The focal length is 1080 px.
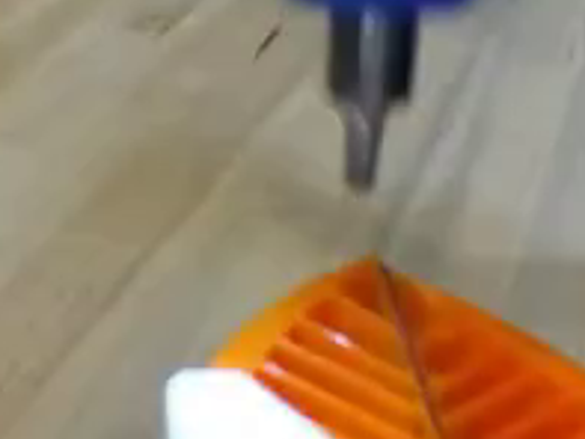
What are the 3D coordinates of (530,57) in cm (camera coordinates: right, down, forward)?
(14.7, -10.2, 72.5)

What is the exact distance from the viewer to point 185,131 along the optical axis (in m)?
0.578

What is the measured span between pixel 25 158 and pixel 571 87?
34.9 centimetres

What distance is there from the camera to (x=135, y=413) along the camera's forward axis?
0.397m

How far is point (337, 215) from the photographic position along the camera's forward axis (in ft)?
1.751

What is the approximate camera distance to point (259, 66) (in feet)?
2.155

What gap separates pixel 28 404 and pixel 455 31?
0.451 metres

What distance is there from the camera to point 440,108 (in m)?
0.646

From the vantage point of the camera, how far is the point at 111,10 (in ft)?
2.265

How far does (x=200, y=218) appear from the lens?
1.677 feet

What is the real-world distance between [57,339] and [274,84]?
26.2 cm

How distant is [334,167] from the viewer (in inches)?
22.47

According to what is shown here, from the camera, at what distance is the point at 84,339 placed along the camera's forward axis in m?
0.426

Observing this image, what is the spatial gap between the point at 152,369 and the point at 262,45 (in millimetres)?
313

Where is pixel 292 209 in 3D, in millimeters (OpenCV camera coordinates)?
(-1, -5, 532)

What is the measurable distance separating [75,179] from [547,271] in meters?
0.226

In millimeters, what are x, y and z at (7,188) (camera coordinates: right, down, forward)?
(-136, -15, 504)
